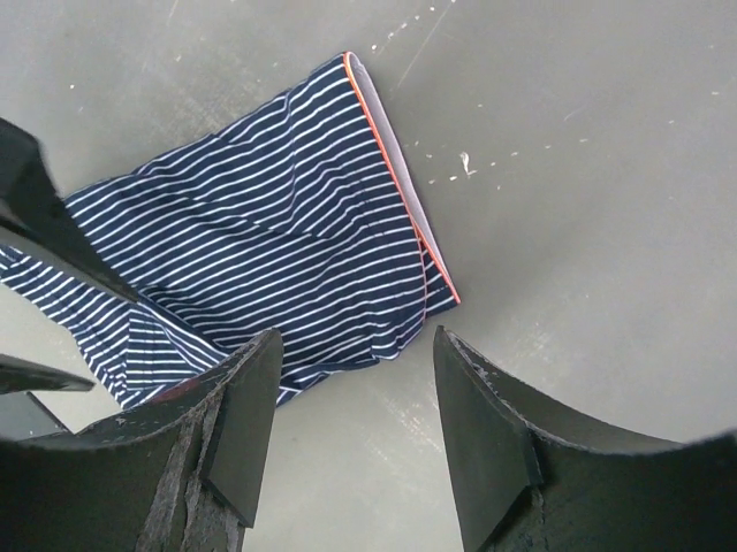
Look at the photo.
Q1. Looking at this frame, should the TCP go left to align with the striped cloth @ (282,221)?
A1. Yes

Q2. How much approach distance remains between the fingertips and the striped cloth? A rough figure will do.
A2. 0.11 meters

